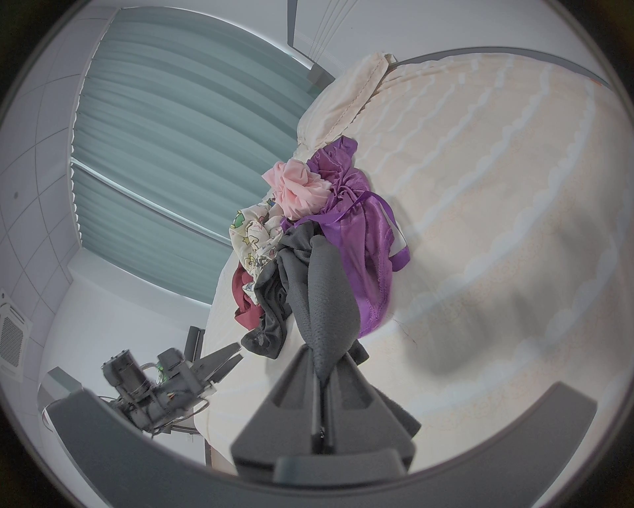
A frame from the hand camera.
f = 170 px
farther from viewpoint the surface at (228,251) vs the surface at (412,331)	The surface at (228,251).
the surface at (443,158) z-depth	16.3 cm.
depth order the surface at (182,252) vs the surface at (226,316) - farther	The surface at (182,252).
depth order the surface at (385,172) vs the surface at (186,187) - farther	The surface at (186,187).
